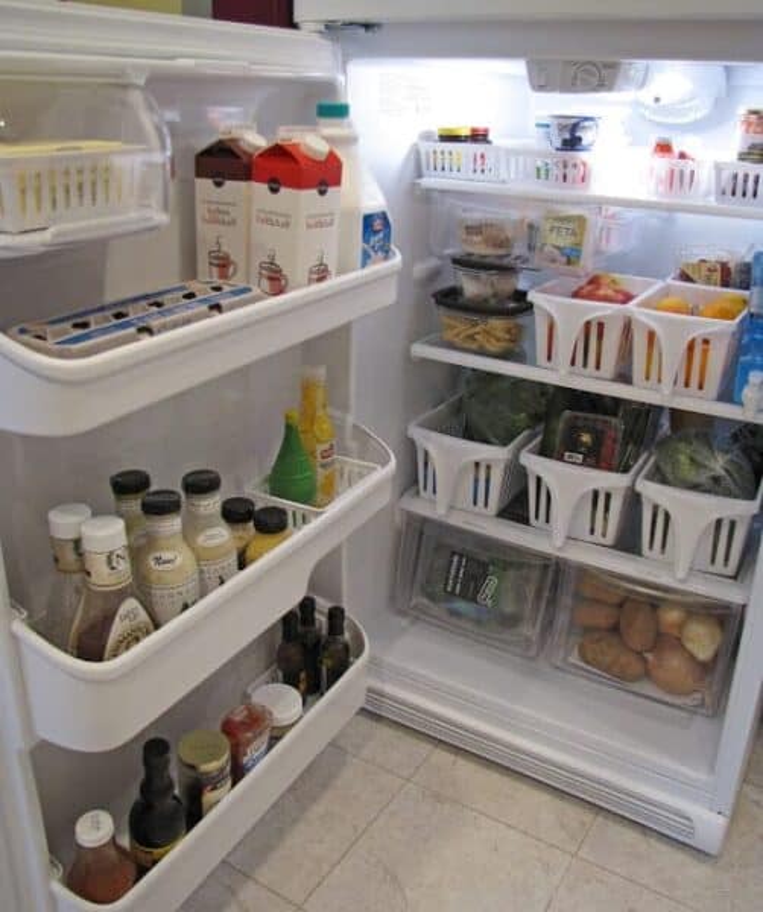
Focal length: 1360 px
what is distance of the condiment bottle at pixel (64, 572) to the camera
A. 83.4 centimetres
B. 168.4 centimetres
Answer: B.
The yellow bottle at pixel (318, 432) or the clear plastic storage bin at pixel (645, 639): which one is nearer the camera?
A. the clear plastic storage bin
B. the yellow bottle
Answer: B.
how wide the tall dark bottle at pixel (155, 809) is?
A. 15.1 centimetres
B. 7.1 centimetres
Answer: B.
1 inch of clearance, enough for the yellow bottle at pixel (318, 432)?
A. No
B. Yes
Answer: A.
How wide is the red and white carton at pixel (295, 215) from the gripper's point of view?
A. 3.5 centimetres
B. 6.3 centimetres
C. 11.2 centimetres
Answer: C.
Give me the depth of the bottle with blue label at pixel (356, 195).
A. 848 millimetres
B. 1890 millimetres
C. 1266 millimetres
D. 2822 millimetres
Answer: B.
